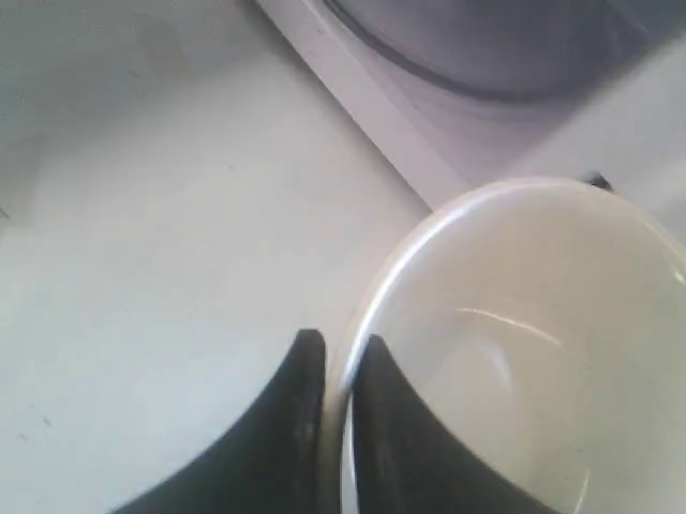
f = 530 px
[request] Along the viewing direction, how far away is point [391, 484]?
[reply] 6.4 cm
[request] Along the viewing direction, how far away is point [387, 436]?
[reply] 7.7 cm
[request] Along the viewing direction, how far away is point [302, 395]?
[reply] 8.7 cm
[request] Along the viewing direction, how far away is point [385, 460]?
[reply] 7.0 cm
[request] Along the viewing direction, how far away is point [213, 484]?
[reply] 6.2 cm
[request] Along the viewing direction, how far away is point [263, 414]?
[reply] 8.2 cm
